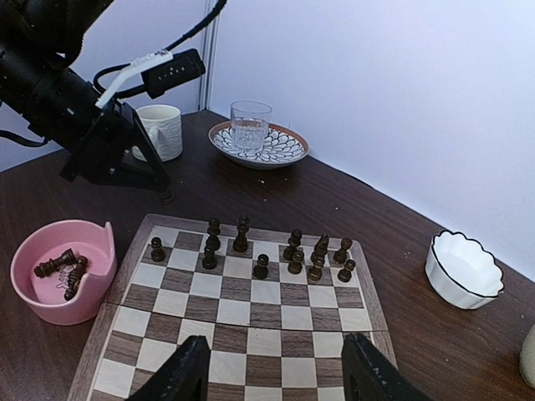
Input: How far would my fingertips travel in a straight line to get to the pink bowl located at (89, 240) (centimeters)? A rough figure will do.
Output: 30
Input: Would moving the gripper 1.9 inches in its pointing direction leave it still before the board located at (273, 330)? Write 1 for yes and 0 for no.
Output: 1
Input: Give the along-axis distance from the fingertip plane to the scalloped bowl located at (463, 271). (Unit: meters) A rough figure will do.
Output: 0.23
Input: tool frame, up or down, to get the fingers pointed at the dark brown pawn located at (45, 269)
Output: down
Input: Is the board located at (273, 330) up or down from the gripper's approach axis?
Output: down
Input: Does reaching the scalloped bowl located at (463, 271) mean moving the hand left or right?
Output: right
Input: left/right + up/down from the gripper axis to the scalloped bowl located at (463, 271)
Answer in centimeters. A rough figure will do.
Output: right: 31 / down: 17
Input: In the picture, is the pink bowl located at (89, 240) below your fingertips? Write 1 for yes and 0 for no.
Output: 0
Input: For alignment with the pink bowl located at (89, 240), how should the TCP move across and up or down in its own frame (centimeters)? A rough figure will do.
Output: left: 22 / down: 8
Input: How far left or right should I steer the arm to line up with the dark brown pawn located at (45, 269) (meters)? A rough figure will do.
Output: left: 0.25
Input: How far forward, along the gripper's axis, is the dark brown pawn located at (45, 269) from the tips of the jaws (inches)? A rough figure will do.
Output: 5
